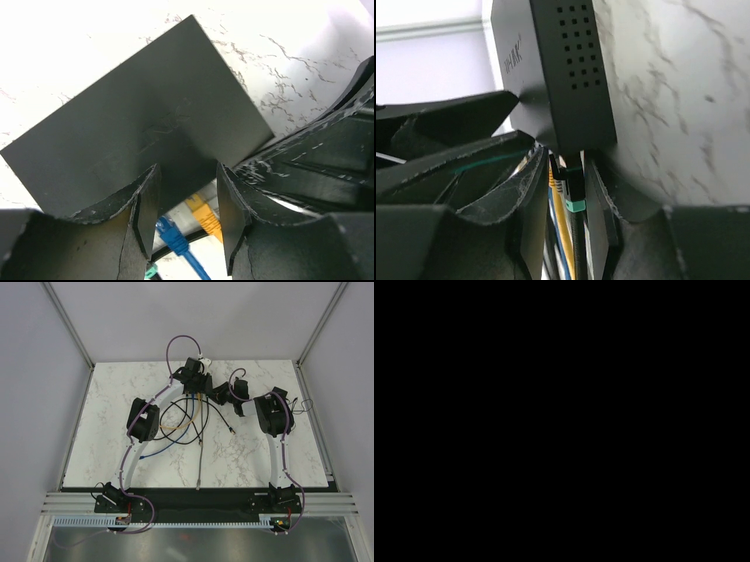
Q: How far to the side of the end effector does the teal collar located at x=575, y=207 lie? (Unit: inches)
A: right by 0.2
Q: How much approach distance remains between the fingertips and the switch located at x=564, y=45? (Unit: inches) Digits only.
A: 0.6
